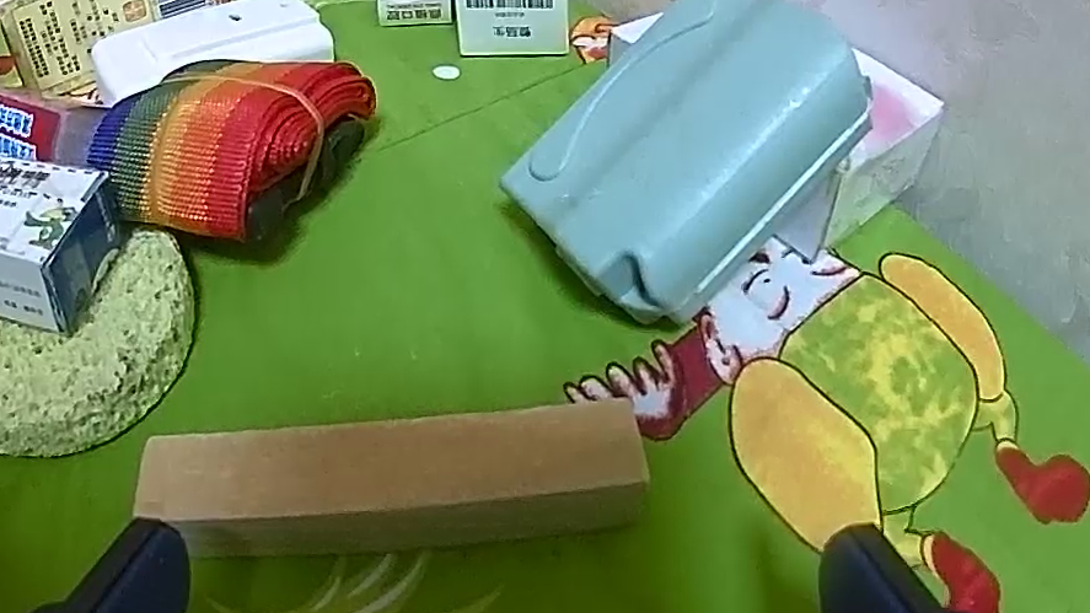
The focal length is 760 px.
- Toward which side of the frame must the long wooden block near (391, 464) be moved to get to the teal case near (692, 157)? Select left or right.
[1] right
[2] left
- [1]
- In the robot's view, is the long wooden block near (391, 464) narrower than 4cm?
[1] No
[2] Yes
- [2]
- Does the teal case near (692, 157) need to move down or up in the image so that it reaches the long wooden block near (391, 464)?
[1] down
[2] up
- [1]
